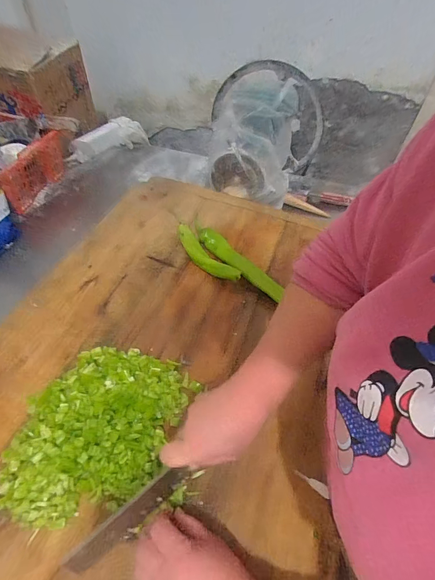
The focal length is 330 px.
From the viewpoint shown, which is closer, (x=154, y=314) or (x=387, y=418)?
(x=387, y=418)

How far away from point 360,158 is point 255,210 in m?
0.629

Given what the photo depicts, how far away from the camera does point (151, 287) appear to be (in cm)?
61.3

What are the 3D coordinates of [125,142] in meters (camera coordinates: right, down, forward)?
(-0.294, -0.468, 1.036)

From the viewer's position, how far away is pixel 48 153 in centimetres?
84.4

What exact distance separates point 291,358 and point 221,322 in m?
0.249

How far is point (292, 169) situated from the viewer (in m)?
1.018

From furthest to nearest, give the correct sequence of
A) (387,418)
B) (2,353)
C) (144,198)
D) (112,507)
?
(144,198)
(2,353)
(112,507)
(387,418)

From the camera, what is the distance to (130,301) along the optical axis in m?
0.590

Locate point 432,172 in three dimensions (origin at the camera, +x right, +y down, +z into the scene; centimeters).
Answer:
(13.7, -7.5, 20.7)

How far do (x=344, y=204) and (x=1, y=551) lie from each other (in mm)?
937

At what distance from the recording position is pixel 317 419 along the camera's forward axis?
17.60 inches

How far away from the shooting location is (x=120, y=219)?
70.3 centimetres

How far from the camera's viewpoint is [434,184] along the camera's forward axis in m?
0.205

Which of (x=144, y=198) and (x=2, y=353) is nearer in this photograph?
(x=2, y=353)

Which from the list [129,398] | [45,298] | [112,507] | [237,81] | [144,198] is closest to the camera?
[112,507]

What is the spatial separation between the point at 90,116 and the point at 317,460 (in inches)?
43.08

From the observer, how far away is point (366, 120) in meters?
1.068

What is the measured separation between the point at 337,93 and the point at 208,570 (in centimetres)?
119.8

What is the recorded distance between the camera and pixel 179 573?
31.1 cm

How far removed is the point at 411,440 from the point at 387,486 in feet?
0.151

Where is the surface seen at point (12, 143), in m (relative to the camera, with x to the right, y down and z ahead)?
(-0.523, -0.374, 0.832)

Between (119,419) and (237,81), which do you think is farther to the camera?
(237,81)
